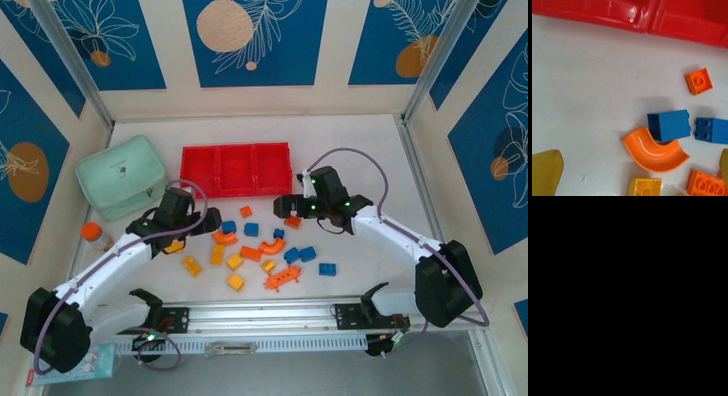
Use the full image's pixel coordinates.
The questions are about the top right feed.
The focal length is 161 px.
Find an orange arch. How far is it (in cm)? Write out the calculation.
Location: (652, 153)
Endpoints: (638, 128), (670, 170)
Apparent span = sqrt((670 - 638)^2 + (170 - 128)^2) = 53 px
Actual span ≈ 6.3 cm
Depth = focal length * actual span / apparent span = 161 * 6.3 / 53 = 19.1 cm
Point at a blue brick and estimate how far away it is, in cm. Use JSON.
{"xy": [668, 124], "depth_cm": 17.7}
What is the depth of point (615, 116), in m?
0.189
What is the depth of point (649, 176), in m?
0.196
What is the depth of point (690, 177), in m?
0.215
